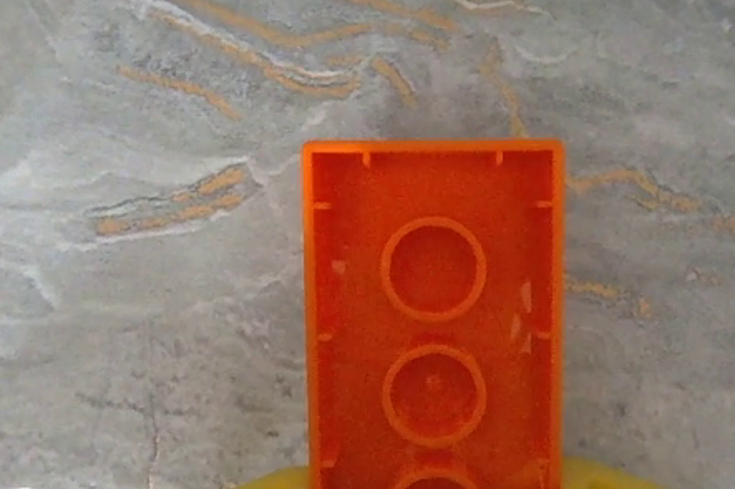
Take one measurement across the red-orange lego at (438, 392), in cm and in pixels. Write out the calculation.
True span ≈ 3.1 cm
Edges: (309, 392), (559, 392)
Span in the image = 559 - 309 = 250 px
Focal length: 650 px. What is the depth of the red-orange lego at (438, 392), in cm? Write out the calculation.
Depth = focal length × true span / span in the image = 650 × 3.1 / 250 = 8.1 cm
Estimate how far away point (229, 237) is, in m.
0.093
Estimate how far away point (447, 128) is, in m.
0.092
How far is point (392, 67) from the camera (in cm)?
9.1
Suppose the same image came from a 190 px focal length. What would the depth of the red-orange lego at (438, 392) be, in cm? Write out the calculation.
Depth = focal length × true span / span in the image = 190 × 3.1 / 250 = 2.4 cm
